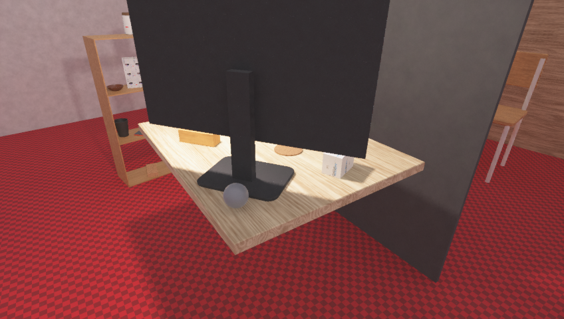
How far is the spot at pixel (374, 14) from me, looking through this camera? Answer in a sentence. The depth is 55.9 cm.
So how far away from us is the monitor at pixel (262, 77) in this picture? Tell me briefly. Around 68.3 cm.
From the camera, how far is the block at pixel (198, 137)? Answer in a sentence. Its depth is about 99.1 cm.
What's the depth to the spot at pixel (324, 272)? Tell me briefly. Somewhere near 146.4 cm.
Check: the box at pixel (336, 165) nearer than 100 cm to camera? Yes
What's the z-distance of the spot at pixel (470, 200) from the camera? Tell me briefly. Maybe 202.5 cm.
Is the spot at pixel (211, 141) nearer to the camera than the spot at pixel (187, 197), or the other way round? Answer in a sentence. The nearer one is the spot at pixel (211, 141).
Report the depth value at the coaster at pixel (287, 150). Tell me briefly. Depth: 96.8 cm.
